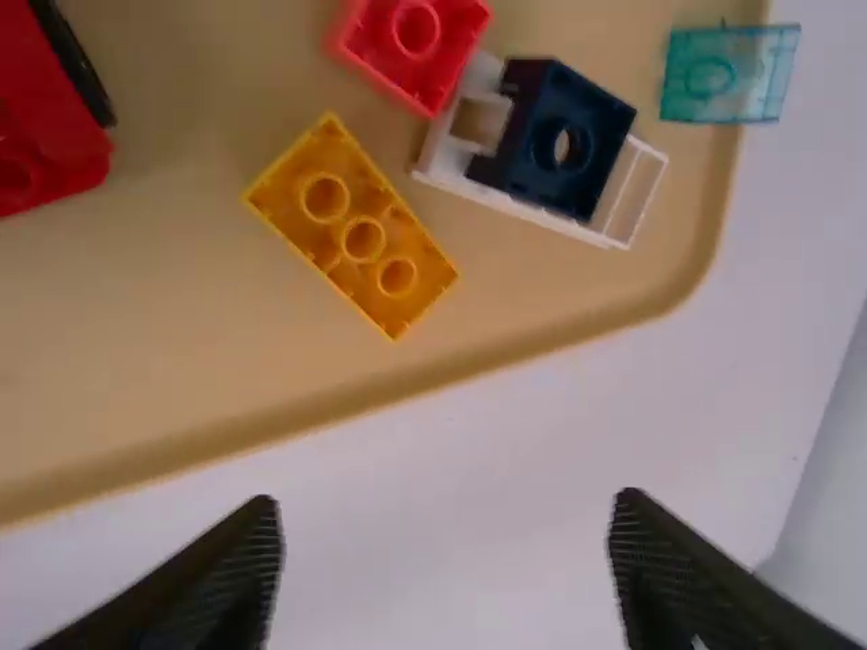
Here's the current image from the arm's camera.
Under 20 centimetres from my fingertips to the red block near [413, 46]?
Yes
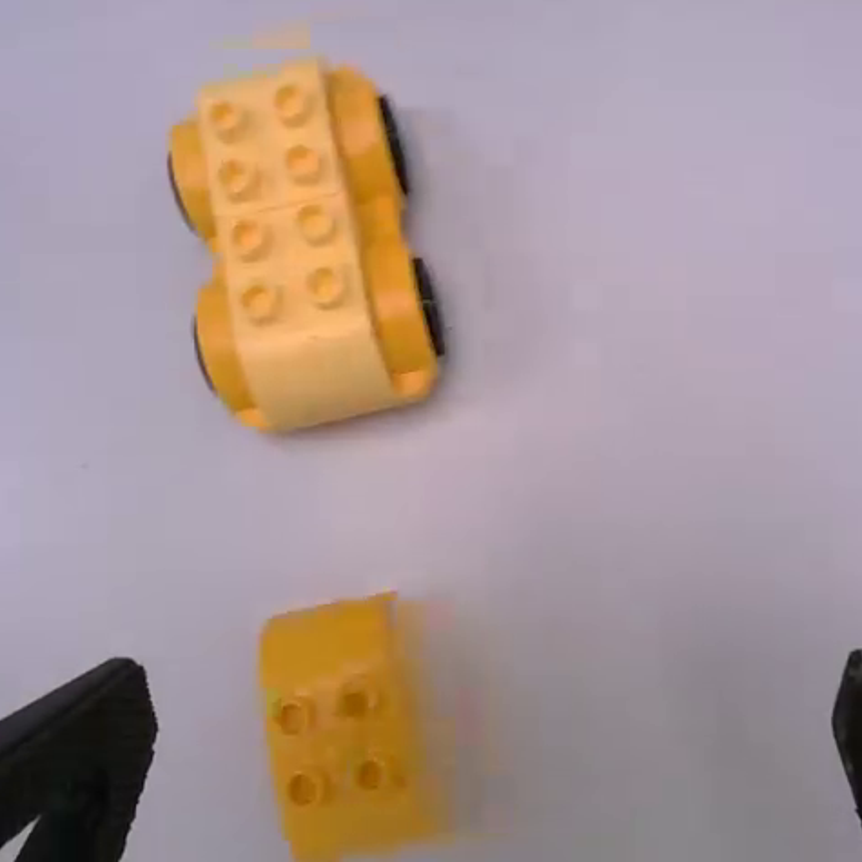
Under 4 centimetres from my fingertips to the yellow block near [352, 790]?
No
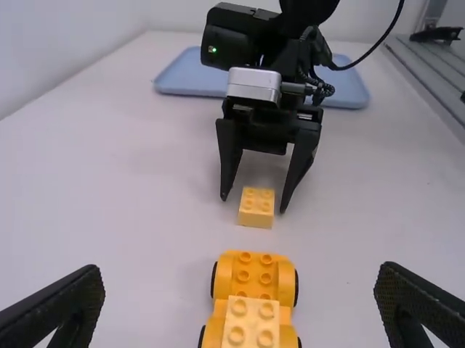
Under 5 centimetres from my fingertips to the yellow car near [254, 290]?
No
